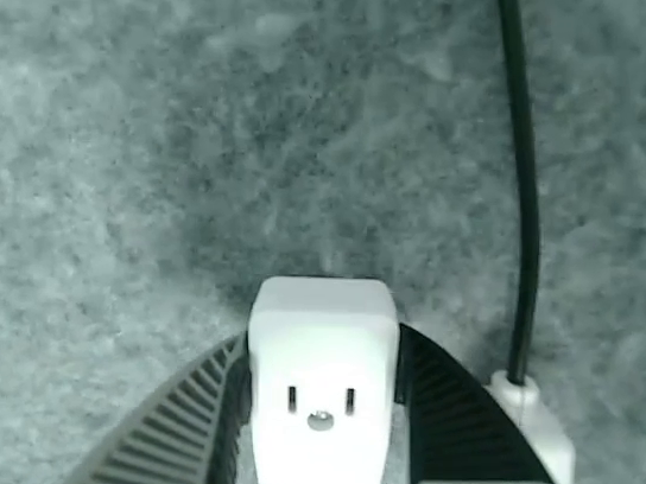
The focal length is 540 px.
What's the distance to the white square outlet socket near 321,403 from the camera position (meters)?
0.113
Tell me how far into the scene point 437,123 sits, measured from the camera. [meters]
0.108
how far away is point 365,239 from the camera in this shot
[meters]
0.119
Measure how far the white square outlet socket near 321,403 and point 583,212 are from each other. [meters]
0.069
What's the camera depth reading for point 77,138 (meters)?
0.108
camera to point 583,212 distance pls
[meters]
0.115
